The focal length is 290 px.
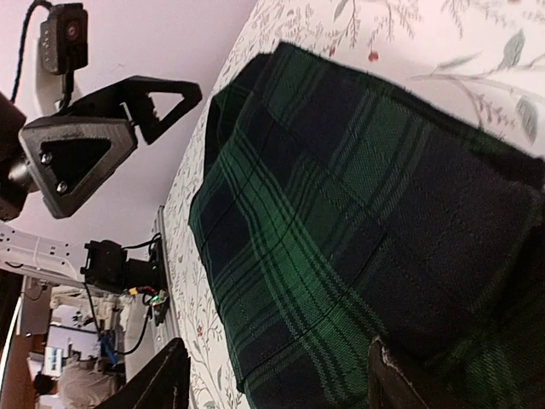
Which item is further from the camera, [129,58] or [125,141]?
[129,58]

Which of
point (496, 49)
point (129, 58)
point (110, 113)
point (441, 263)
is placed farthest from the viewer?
point (129, 58)

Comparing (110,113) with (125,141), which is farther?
(110,113)

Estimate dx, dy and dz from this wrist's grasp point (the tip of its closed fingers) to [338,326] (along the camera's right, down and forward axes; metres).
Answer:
(0.025, -0.003, 0.015)

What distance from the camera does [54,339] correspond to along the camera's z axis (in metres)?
2.74

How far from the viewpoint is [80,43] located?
0.546 ft

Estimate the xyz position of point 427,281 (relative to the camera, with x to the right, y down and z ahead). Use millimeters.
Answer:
(51, 26, 84)

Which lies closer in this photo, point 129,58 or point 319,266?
point 319,266

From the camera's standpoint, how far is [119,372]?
235.5 cm

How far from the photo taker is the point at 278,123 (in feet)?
0.53

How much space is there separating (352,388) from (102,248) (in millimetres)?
500

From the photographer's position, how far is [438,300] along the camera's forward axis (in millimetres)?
80

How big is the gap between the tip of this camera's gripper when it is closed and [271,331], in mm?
41

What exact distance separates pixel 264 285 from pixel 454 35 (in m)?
0.18

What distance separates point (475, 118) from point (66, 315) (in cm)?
451.3

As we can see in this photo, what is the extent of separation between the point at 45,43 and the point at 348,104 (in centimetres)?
21.2

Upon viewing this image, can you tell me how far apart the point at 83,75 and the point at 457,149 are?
2.140 feet

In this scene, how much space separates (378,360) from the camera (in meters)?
0.08

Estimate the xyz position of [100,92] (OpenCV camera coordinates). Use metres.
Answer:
(-0.147, -0.094, 0.205)

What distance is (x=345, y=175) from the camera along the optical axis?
0.12m

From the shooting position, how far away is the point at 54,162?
0.14 meters

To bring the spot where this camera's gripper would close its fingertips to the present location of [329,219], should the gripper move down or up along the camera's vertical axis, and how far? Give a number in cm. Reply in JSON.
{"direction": "up", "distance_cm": 4.5}

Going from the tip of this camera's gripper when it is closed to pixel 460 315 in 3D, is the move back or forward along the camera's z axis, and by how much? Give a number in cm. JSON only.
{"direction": "back", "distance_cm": 2.0}

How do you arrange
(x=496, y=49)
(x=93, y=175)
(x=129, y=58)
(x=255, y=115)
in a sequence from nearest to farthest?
(x=496, y=49)
(x=93, y=175)
(x=255, y=115)
(x=129, y=58)

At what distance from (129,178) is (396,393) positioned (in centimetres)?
69.2

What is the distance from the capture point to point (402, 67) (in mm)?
163

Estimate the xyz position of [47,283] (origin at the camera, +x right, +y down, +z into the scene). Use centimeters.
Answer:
(-86.1, 30.4, 84.0)
